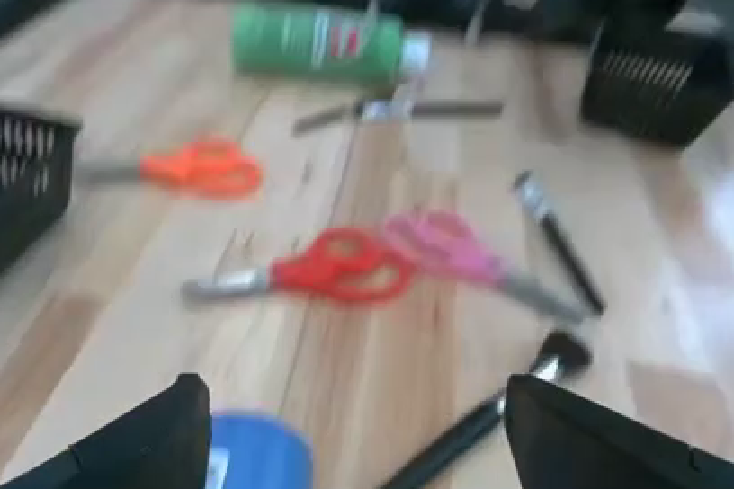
Query: In this image, how far are the gripper's fingertips from the green bottle at pixel (319, 42)?
Result: 0.427 m
Query: fingers to the white cap at pixel (414, 44) how far
Result: 0.448 m
